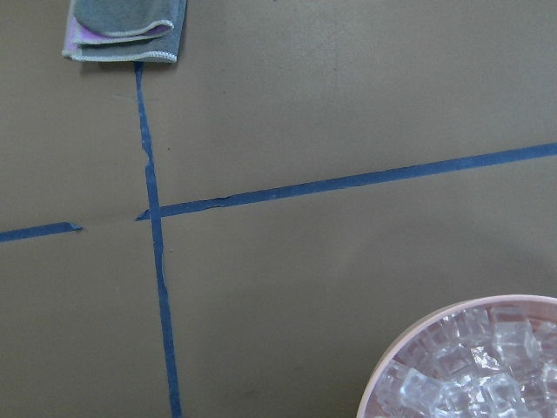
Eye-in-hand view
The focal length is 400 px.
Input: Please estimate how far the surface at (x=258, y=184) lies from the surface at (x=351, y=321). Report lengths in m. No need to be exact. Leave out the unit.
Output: 0.15
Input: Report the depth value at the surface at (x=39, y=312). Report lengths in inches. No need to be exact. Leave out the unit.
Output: 15
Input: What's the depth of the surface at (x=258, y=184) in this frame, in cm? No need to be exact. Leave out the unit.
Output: 37
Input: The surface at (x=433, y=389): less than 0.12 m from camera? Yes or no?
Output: no
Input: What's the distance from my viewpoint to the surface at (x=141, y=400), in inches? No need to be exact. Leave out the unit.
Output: 15
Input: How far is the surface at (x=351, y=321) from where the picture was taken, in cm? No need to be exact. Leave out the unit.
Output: 35
